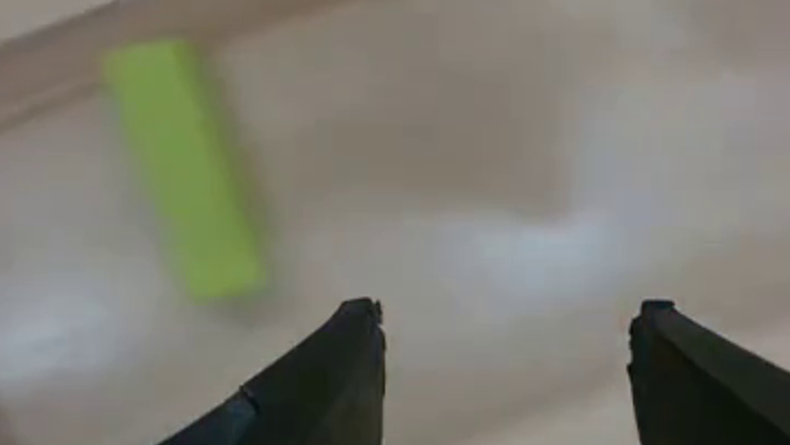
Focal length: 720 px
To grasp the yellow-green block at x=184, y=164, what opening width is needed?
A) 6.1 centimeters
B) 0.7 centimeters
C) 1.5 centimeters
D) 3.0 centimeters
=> D) 3.0 centimeters
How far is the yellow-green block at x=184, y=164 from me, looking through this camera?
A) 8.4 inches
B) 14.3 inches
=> A) 8.4 inches
